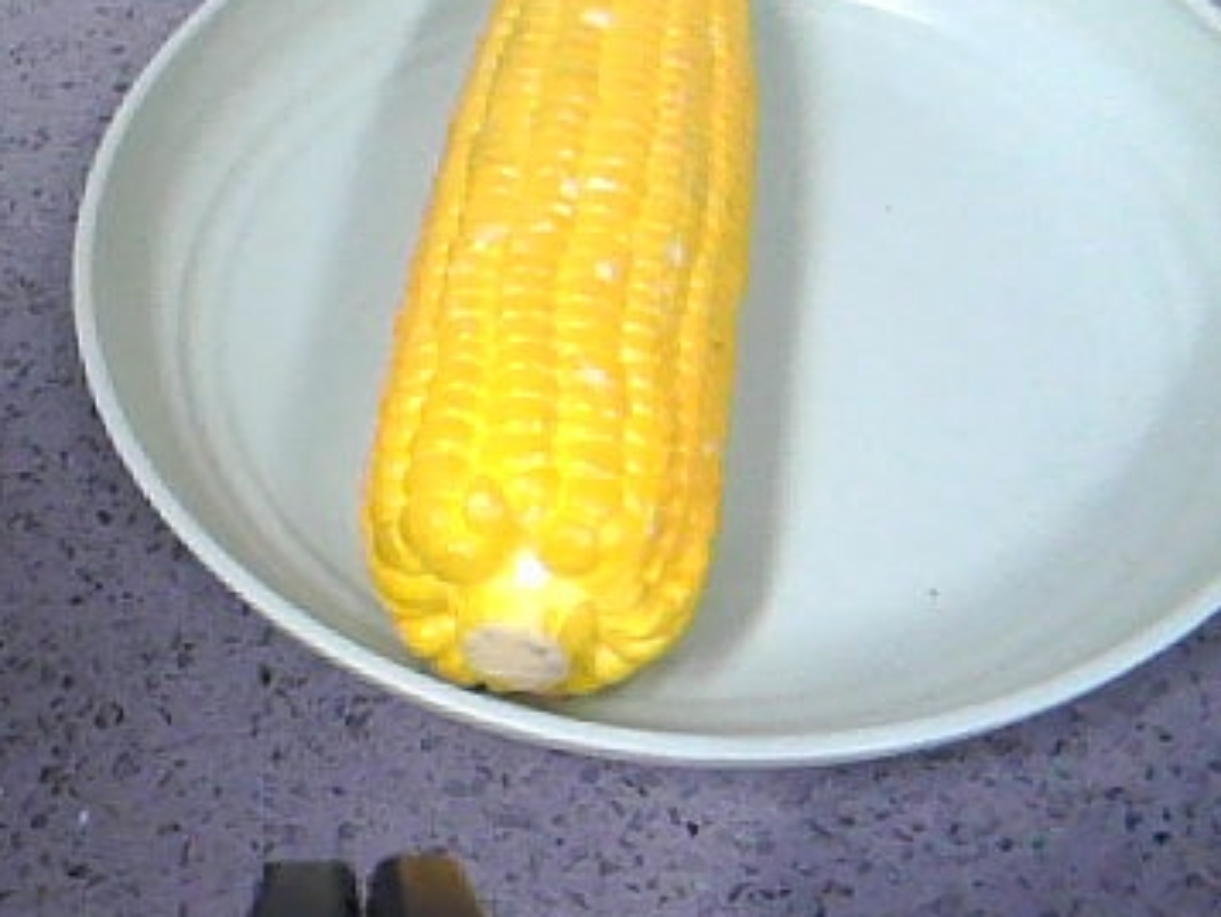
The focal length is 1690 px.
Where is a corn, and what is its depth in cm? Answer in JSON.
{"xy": [545, 480], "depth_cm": 21.2}
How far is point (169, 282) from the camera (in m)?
0.28
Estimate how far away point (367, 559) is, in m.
0.23
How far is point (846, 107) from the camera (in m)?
0.30
